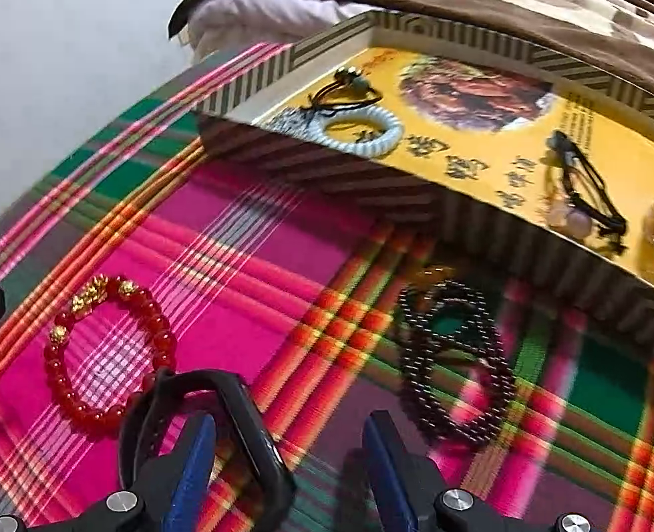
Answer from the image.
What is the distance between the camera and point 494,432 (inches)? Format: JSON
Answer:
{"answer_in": 4.9}
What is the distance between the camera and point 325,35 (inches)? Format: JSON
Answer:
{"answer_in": 11.6}
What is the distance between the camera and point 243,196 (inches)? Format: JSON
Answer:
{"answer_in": 8.5}
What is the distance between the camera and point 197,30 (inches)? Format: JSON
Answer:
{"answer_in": 28.2}
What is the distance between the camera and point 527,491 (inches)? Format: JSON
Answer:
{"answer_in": 4.4}
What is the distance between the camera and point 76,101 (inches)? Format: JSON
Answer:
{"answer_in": 42.8}
